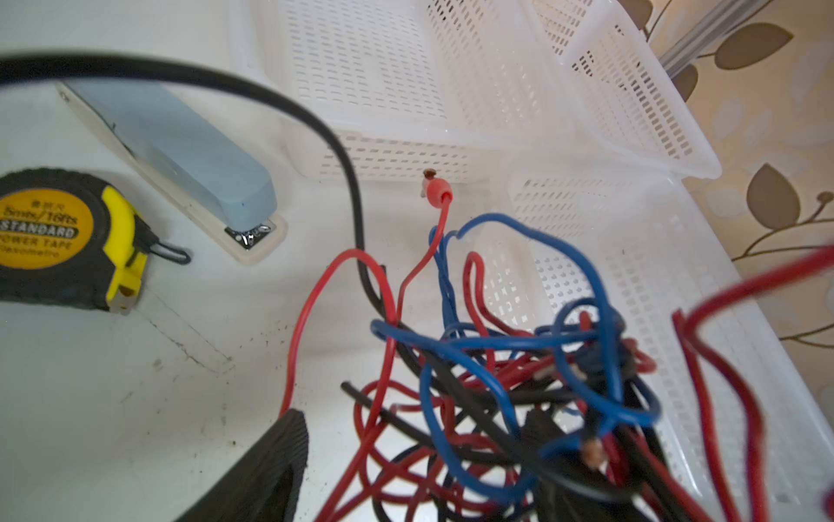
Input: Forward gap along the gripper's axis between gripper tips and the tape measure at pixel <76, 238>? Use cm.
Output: 8.3
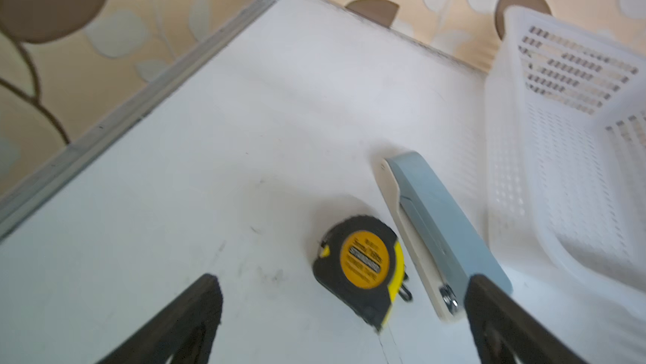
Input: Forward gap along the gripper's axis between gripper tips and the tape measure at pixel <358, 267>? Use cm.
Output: 8.0
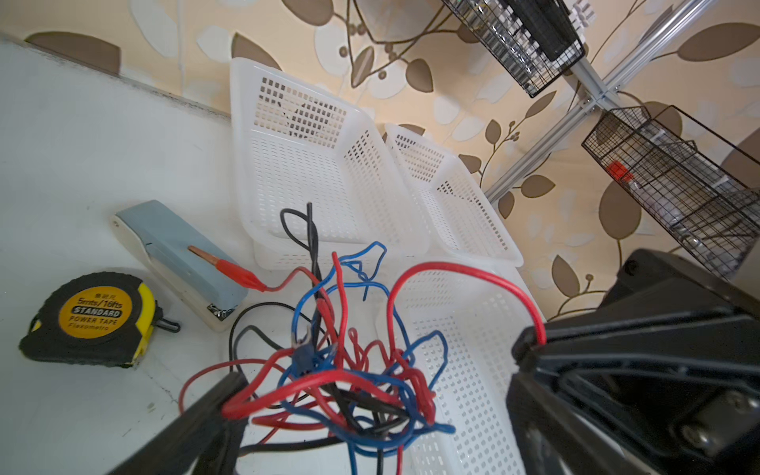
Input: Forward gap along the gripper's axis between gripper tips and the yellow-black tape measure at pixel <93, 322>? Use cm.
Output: 10.2
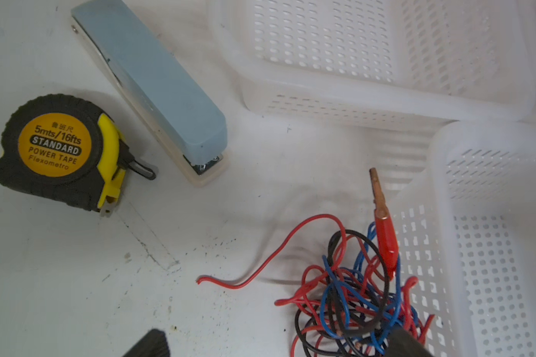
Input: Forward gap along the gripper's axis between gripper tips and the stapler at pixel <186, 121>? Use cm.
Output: 11.2
